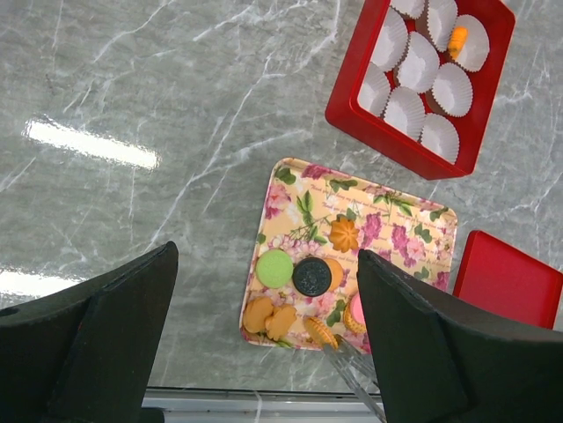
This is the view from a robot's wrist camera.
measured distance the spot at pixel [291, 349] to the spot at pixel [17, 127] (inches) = 14.3
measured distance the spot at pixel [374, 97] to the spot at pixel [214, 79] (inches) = 7.8
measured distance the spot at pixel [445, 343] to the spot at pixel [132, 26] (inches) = 15.4
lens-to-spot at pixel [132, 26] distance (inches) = 13.5
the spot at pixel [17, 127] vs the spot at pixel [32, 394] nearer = spot at pixel [32, 394]
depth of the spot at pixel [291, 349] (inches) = 16.3
